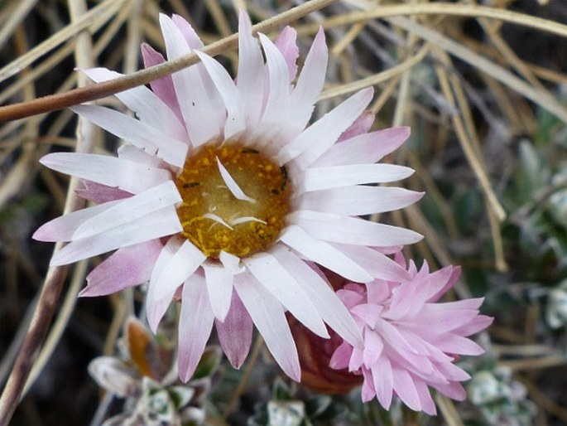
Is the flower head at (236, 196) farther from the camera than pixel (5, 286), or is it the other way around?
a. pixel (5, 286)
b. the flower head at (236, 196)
a. pixel (5, 286)
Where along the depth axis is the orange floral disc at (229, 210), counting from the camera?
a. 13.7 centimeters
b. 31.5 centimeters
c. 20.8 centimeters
a. 13.7 centimeters
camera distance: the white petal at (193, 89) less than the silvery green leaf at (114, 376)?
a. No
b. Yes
b. Yes
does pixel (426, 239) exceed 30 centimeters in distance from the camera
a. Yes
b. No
b. No
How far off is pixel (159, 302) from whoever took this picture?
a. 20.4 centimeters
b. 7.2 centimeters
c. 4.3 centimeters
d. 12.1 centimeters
d. 12.1 centimeters
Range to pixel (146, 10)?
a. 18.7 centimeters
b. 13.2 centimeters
a. 18.7 centimeters
